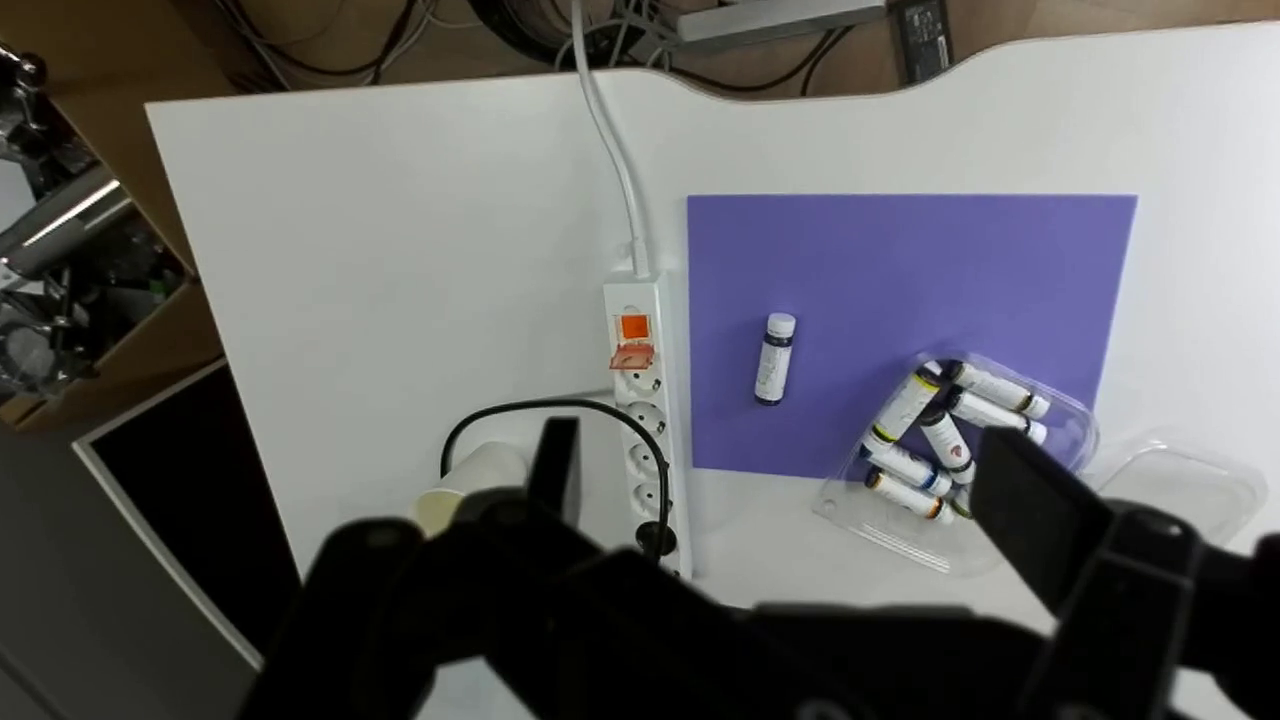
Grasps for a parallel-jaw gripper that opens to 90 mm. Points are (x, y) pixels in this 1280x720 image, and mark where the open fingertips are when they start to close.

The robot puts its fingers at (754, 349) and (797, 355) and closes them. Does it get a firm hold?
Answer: Yes

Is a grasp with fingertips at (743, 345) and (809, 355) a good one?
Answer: Yes

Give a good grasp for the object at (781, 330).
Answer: [[749, 352], [800, 361]]

